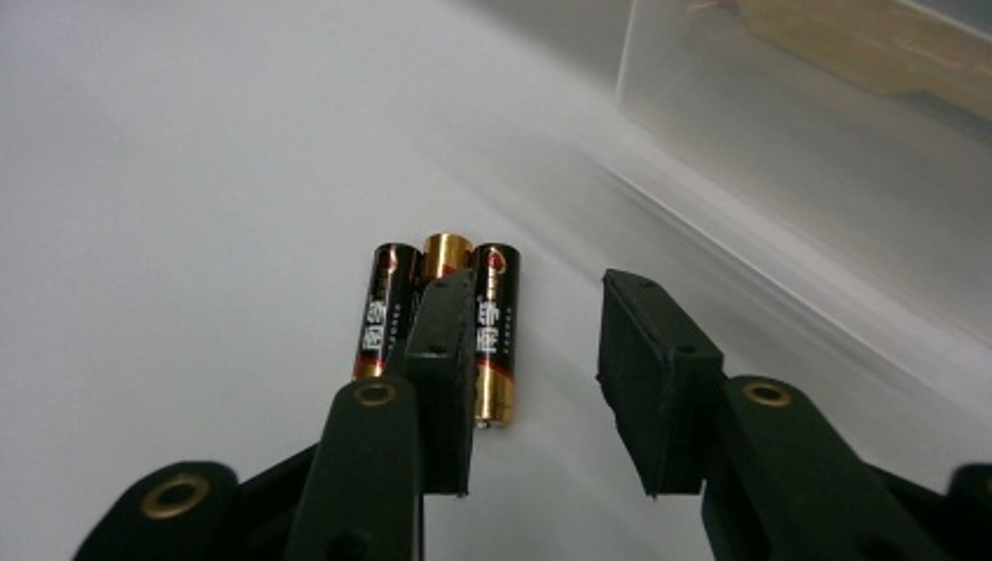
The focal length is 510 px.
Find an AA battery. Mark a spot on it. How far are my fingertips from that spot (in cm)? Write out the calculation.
Where the fingertips would meet: at (534, 319), depth ≈ 11.2 cm
AA battery: at (494, 258), depth ≈ 14.5 cm
Forward = object depth - fingertip depth = 14.5 - 11.2 = 3.3 cm
Right of the fingertips ≈ -0.9 cm
Down from the fingertips ≈ -1.5 cm
Distance = √(forward² + right² + down²) = √(3.3² + (-0.9)² + (-1.5)²) = 3.7 cm
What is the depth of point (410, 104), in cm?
18.1
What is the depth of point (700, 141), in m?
0.17
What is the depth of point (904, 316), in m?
0.14
